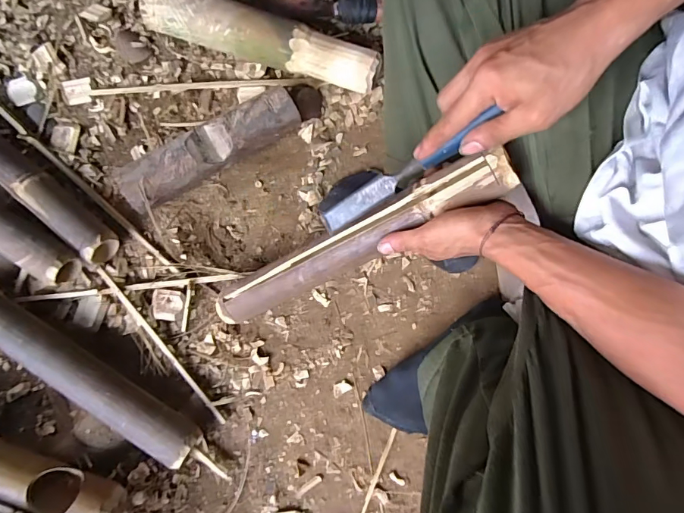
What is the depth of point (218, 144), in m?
0.595
